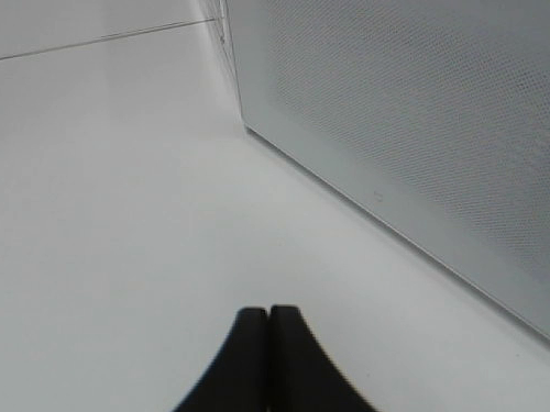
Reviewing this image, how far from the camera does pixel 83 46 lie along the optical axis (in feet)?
2.257

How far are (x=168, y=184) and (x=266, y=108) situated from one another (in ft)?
0.384

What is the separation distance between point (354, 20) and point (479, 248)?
0.174 meters

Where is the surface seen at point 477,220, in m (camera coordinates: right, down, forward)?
(0.132, 0.009, 0.356)

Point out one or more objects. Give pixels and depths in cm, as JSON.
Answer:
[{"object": "microwave door", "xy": [433, 130], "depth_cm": 34.3}]

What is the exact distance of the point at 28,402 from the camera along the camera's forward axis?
37.8 centimetres

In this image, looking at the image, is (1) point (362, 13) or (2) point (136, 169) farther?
(2) point (136, 169)

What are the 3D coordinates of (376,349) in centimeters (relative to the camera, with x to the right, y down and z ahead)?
(7.2, 10.2, 38.5)

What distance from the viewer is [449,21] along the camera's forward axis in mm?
292

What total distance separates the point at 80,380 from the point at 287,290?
6.41 inches

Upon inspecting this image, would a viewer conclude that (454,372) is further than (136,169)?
No

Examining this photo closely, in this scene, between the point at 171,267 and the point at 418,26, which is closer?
the point at 418,26

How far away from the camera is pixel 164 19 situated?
71.8 centimetres

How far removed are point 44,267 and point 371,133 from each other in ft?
0.953

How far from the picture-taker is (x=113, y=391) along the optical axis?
378 millimetres

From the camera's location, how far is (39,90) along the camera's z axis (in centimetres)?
63.2

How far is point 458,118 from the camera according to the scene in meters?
0.322

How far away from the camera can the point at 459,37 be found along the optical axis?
0.958ft
